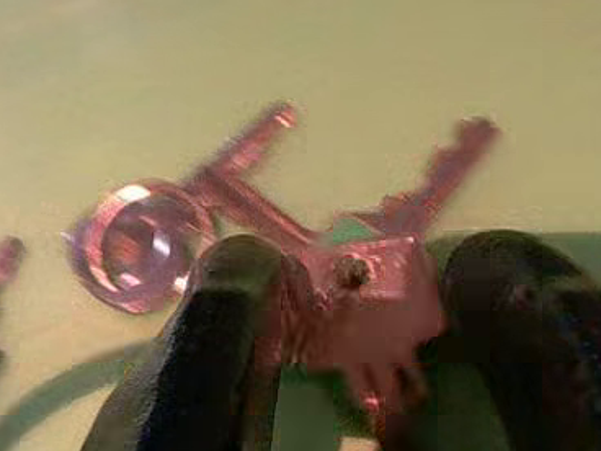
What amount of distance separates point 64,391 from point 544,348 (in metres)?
0.075

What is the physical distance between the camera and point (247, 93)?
130mm

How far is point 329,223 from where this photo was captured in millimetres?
113

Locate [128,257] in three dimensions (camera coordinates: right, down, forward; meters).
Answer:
(-0.030, 0.006, 0.118)

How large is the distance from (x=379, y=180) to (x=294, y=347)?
1.25 inches

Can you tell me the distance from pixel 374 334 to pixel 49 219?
6.2 cm

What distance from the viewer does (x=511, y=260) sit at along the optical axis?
0.094 metres

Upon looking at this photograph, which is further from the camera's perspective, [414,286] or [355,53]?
[355,53]

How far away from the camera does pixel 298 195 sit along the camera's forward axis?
0.382 ft

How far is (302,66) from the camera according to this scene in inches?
5.15

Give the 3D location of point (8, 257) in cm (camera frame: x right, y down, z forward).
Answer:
(-5.2, 0.6, 12.1)

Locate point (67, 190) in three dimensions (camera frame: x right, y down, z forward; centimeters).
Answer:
(-4.3, -0.6, 12.6)

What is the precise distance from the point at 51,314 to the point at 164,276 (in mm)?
20

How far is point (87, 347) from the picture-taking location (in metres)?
0.111

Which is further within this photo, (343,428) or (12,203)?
(12,203)

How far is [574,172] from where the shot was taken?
108 mm

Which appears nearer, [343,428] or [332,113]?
[343,428]

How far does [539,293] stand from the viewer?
0.081 m

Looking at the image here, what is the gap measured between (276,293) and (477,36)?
66 mm

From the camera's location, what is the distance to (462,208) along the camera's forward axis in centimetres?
10.9

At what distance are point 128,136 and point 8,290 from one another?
0.035 metres
